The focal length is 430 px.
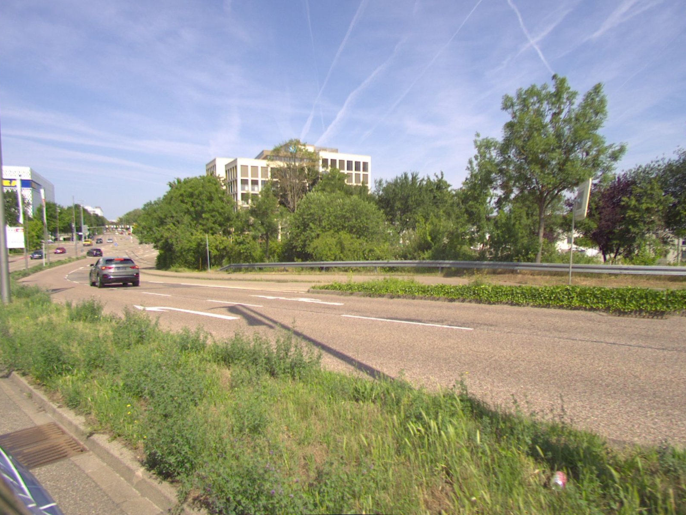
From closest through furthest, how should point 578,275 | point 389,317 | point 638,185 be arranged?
point 389,317 → point 578,275 → point 638,185

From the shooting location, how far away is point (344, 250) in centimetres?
2724

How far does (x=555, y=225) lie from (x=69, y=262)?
80372 mm

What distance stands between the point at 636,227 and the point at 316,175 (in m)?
42.4

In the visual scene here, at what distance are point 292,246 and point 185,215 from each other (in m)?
28.3

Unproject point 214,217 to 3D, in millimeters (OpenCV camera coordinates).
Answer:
(-18000, -5412, 60483)

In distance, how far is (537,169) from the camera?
52.2ft

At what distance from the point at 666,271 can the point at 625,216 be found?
19.3 m

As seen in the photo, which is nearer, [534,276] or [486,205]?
[534,276]

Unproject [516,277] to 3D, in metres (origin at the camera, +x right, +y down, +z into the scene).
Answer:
(7.46, 0.83, 18.29)

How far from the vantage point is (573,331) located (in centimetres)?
704

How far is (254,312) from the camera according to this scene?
431 inches

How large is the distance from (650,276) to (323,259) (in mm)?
17009

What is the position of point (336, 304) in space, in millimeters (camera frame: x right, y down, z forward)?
(-190, 1315, 12278)

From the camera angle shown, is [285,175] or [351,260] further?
[285,175]

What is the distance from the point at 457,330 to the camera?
24.8 feet

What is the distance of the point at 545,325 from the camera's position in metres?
7.58

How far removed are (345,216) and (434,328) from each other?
2563cm

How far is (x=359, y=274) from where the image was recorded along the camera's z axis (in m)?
24.7

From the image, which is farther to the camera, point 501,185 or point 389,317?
point 501,185

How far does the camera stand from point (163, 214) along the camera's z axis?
5466 cm

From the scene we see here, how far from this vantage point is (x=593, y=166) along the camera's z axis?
52.8ft

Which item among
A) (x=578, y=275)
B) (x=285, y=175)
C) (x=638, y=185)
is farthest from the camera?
(x=285, y=175)
